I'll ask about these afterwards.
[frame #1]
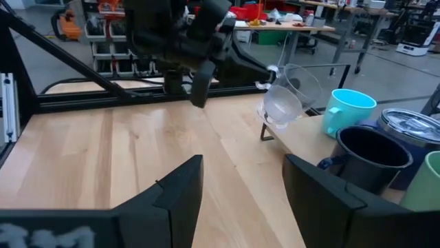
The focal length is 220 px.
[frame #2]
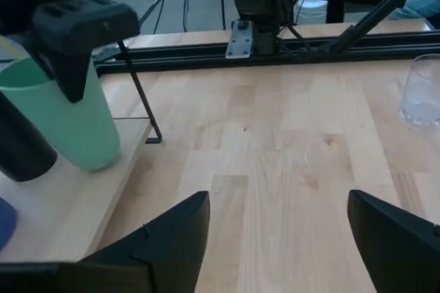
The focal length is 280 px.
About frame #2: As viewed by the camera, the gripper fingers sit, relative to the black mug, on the right.
